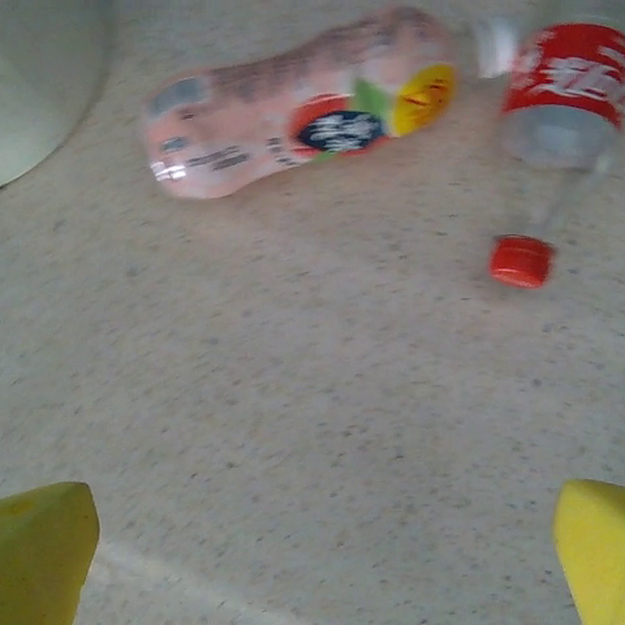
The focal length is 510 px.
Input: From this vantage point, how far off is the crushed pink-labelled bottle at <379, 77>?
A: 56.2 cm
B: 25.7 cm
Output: B
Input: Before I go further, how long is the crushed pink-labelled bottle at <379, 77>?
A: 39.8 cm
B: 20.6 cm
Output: B
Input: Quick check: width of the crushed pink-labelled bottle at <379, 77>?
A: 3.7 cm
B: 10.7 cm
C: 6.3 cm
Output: C
